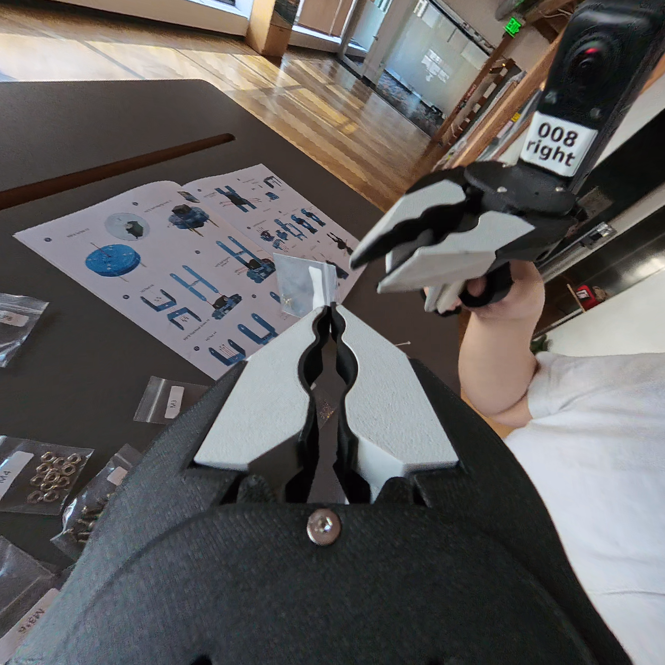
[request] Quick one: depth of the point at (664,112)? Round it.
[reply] Roughly 3.2 meters
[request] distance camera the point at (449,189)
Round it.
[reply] Roughly 0.2 meters
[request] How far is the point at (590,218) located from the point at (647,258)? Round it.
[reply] Roughly 1.2 meters
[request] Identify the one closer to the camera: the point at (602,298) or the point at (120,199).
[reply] The point at (120,199)
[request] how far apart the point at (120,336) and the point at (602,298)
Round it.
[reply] Roughly 3.8 meters
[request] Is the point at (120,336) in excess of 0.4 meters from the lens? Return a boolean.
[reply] False
